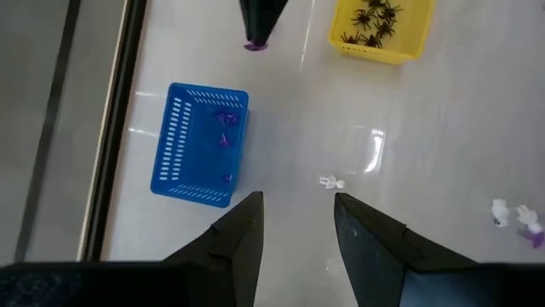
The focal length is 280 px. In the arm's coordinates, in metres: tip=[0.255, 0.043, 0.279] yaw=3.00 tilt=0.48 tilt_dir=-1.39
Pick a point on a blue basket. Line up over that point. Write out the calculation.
Blue basket: at (203, 131)
Spot straight below the gripper: (317, 191)
Offset right in the image: about -0.169 m
Offset up in the image: about 0.089 m
Image right, in the arm's axes = (cos(yaw), sin(yaw)) = (cos(3.00), sin(3.00)) = (-0.990, 0.141)
Image up, in the arm's axes = (-sin(yaw), cos(yaw)) = (-0.141, -0.990)
Move = offset right * image right + offset up * image up = -0.169 * (-0.990, 0.141) + 0.089 * (-0.141, -0.990) = (0.155, -0.112) m
New position = tip + move = (0.255, 0.043) + (0.155, -0.112) = (0.410, -0.069) m
Distance to move = sqrt(0.155^2 + (-0.112)^2) = 0.191 m
Lined up already (within 0.02 m)? 0.191 >= 0.02, so no
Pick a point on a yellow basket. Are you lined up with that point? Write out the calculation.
Yellow basket: at (410, 41)
Spot straight below the gripper: (317, 191)
Offset right in the image: about 0.126 m
Offset up in the image: about 0.197 m
Image right, in the arm's axes = (cos(yaw), sin(yaw)) = (cos(3.00), sin(3.00)) = (-0.990, 0.141)
Image up, in the arm's axes = (-sin(yaw), cos(yaw)) = (-0.141, -0.990)
Move = offset right * image right + offset up * image up = 0.126 * (-0.990, 0.141) + 0.197 * (-0.141, -0.990) = (-0.153, -0.177) m
New position = tip + move = (0.255, 0.043) + (-0.153, -0.177) = (0.102, -0.134) m
Distance to move = sqrt((-0.153)^2 + (-0.177)^2) = 0.234 m
Lined up (within 0.02 m)? 0.234 >= 0.02, so no
